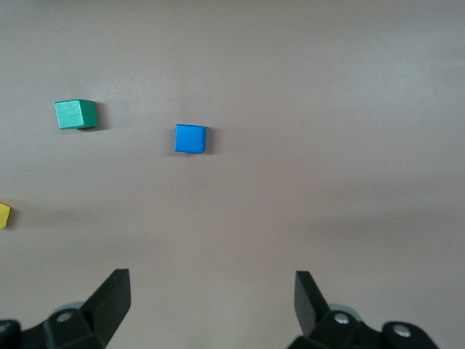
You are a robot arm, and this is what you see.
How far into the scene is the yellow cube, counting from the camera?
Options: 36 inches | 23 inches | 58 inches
23 inches
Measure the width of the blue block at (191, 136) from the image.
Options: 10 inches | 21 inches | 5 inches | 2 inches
2 inches
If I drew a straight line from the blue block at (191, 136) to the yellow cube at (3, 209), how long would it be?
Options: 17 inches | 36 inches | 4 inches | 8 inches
17 inches
